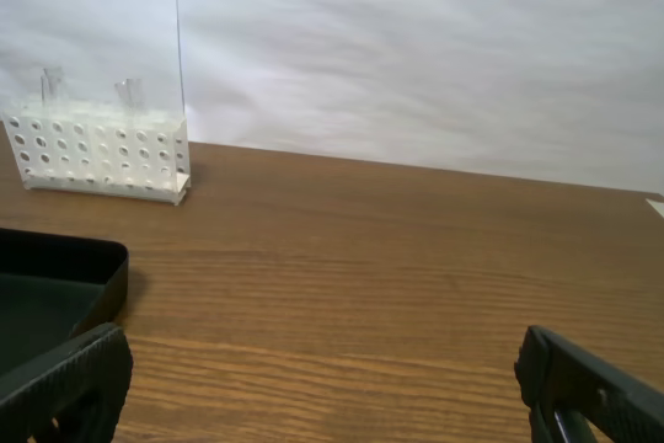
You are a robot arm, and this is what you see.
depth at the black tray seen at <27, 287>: 333 millimetres
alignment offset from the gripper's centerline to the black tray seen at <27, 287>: Left: 250 millimetres, then down: 129 millimetres
